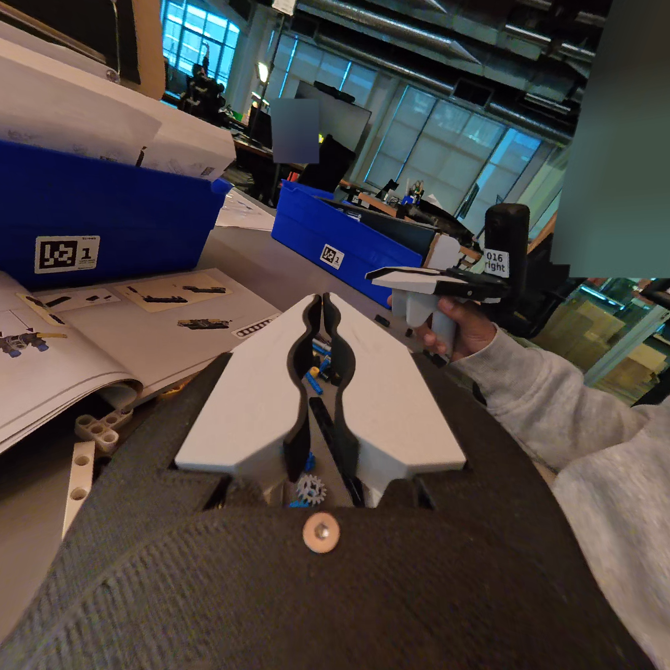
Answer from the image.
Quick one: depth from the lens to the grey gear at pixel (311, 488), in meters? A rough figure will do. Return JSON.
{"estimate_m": 0.18}

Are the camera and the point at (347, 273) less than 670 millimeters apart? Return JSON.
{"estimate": true}

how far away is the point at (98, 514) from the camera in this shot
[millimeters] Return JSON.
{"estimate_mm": 56}

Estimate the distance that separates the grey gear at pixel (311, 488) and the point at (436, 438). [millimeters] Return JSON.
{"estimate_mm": 134}

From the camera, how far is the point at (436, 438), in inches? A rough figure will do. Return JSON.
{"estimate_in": 3}

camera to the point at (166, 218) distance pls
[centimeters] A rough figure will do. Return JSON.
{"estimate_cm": 27}

